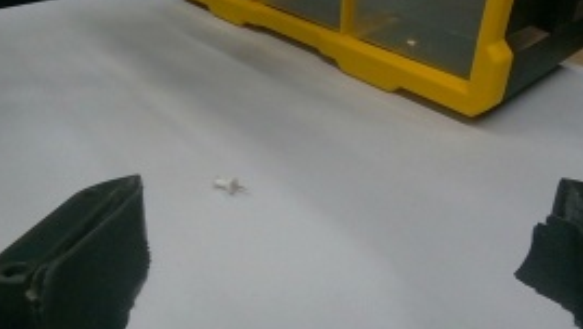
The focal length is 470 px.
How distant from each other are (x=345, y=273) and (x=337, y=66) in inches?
8.62

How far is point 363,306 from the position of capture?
200mm

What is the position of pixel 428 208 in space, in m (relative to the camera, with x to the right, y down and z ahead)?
(0.072, 0.024, 0.248)

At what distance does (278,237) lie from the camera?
0.771 ft

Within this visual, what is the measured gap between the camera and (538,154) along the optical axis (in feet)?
0.935

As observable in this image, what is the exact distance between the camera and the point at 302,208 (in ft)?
0.828

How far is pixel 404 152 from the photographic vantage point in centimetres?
29.1

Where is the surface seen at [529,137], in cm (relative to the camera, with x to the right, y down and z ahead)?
(15.4, -1.7, 30.1)

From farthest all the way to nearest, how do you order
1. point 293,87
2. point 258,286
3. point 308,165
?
point 293,87
point 308,165
point 258,286

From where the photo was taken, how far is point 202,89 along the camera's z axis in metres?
0.366

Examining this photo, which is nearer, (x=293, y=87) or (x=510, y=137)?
(x=510, y=137)

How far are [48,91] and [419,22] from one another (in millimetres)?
286

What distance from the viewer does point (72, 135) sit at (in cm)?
32.0

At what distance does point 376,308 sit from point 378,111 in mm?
168

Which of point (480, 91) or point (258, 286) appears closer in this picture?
point (258, 286)

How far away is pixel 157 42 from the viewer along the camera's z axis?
0.446 m

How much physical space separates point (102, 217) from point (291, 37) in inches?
15.19

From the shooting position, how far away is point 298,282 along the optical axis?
21.2 cm

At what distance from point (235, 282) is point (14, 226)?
0.424 ft

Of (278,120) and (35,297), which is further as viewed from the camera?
(278,120)

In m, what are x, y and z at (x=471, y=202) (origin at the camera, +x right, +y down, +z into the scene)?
(0.097, 0.020, 0.251)

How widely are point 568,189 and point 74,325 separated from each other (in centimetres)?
8.0

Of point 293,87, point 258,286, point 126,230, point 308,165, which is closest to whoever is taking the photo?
point 126,230
